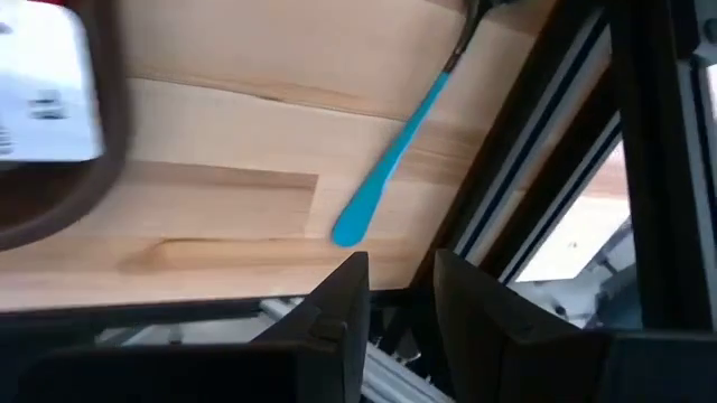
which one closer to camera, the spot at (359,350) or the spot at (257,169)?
The spot at (359,350).

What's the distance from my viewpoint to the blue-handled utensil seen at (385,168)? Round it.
20 cm.

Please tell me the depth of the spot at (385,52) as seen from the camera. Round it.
16 cm.

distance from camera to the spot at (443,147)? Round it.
20 cm.

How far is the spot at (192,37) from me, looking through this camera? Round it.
13 cm.

